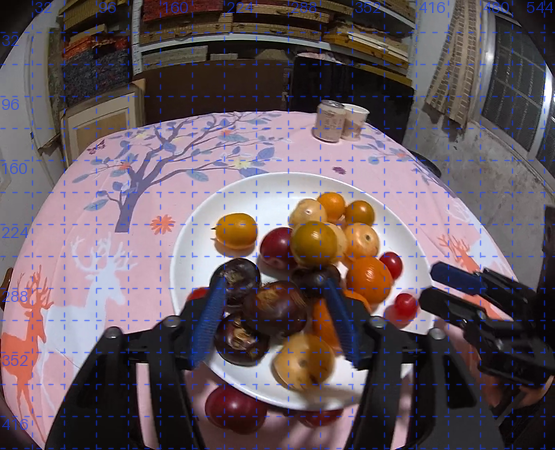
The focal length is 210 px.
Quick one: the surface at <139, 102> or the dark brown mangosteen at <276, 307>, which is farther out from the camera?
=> The farther one is the surface at <139, 102>.
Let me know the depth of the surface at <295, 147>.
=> The depth is 40.5 centimetres.
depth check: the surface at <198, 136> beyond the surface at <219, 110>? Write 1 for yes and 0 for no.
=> 0
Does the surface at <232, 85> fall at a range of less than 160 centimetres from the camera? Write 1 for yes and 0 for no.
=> 1
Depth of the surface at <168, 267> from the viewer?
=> Looks like 19.5 centimetres.
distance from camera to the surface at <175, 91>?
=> Roughly 92.7 centimetres.
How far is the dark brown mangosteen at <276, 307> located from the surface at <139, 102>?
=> About 129.1 centimetres, straight-line.
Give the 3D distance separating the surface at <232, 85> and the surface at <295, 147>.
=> My estimate is 93.7 centimetres.
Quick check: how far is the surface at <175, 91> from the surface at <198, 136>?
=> It comes to 86.9 centimetres.
